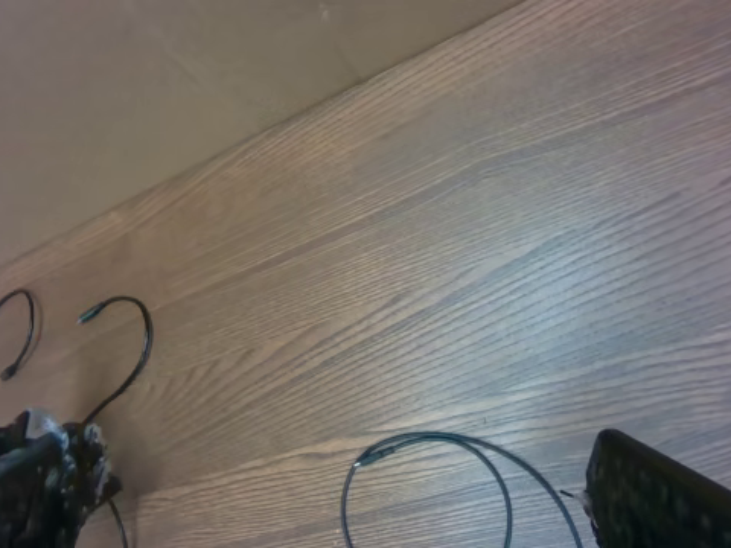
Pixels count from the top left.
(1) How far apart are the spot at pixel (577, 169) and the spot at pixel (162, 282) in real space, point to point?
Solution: 0.496 m
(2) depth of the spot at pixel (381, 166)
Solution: 0.548 m
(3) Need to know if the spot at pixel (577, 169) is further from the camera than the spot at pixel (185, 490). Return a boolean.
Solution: false
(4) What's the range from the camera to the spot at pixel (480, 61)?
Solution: 0.531 m
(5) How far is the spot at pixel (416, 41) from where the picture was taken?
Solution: 0.544 m
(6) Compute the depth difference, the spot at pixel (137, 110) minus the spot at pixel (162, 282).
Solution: -0.098 m
